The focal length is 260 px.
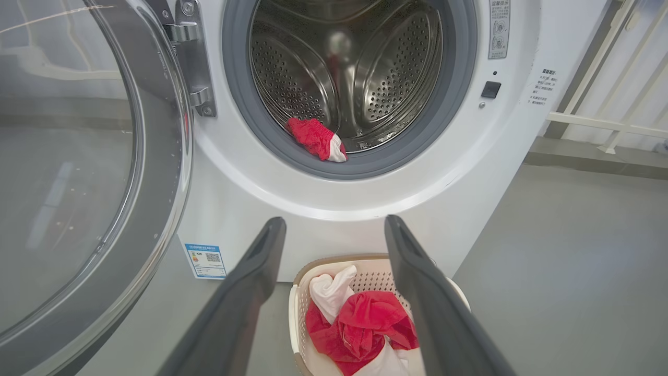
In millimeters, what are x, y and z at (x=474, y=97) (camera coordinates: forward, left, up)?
(368, -204, 119)

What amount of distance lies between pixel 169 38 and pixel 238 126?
0.445ft

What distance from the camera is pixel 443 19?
1.073ft

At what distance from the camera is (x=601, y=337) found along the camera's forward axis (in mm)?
536

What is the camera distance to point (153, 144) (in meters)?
0.26

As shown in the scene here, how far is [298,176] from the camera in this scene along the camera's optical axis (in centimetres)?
43.4

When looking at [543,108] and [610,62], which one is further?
[610,62]

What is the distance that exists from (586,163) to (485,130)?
4.040 feet

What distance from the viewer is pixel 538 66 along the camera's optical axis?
1.074ft

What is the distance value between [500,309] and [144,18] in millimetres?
802

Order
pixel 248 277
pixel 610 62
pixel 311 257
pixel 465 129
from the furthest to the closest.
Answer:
pixel 610 62 > pixel 311 257 > pixel 465 129 > pixel 248 277

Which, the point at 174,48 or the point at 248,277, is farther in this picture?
the point at 174,48

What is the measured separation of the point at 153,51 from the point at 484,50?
1.281ft

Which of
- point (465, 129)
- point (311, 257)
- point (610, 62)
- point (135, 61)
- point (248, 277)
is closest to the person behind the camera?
point (248, 277)

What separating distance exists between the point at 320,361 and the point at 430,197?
351mm

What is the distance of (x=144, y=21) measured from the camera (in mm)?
231

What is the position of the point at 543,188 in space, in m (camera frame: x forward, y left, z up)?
(1.026, -0.859, -0.037)

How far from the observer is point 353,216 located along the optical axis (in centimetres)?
46.9

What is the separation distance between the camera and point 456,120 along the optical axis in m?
0.39

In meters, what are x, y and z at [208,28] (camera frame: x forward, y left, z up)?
(0.309, 0.154, 0.186)

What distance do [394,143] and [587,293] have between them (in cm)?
68.9

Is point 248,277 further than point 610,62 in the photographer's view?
No

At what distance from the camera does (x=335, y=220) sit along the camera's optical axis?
0.47 metres
